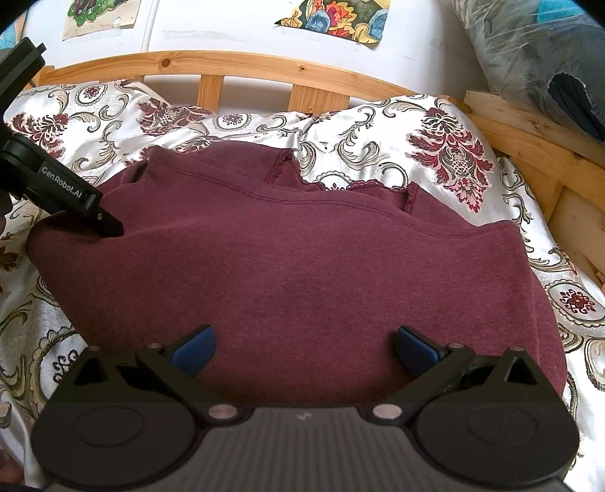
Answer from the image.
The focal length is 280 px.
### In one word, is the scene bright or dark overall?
Bright

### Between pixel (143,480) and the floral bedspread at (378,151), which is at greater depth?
floral bedspread at (378,151)

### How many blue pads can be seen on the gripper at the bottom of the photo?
There are two blue pads.

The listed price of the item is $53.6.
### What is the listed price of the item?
It is $53.6.

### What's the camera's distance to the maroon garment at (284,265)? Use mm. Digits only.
173

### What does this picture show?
A maroon piece of clothing lies on a patterned bedspread with a wooden bed frame behind it, with black gripper parts in the foreground.

